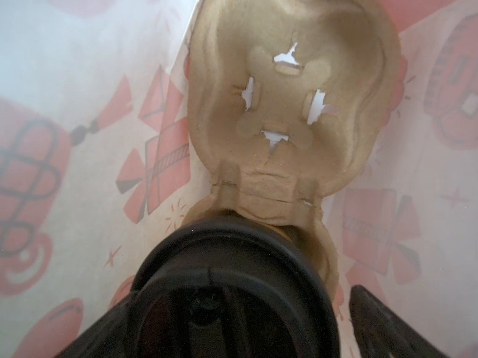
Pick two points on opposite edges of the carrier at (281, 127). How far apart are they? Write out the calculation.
Actual size ≈ 11.9 cm
Edges: (187, 100), (370, 153)
Size in the image = √((370 - 187)² + (153 - 100)²) = 191 px
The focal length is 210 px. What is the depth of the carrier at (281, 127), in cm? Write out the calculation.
Depth = focal length · actual size / size in the image = 210 · 11.9 / 191 = 13.1 cm
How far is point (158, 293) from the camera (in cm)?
7.9
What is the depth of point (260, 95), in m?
0.134
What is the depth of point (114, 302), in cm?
14.6
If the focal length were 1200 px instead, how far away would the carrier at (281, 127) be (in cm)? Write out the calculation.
Depth = focal length · actual size / size in the image = 1200 · 11.9 / 191 = 74.8 cm
